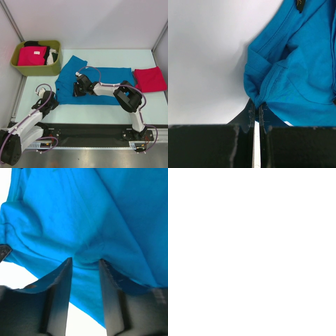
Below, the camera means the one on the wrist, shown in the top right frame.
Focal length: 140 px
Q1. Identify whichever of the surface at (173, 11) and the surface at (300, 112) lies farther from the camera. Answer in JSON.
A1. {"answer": "surface at (300, 112)"}

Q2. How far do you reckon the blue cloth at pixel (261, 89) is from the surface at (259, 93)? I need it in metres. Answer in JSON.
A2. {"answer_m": 0.005}

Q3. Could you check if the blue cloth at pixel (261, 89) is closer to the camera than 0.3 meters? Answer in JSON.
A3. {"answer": true}

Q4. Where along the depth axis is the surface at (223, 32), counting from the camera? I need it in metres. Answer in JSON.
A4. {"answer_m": 0.140}

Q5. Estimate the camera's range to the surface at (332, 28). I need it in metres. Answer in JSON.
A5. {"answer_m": 0.159}

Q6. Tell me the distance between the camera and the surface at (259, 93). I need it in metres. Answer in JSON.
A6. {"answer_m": 0.143}

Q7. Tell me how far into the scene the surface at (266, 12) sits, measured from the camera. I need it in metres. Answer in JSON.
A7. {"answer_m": 0.148}

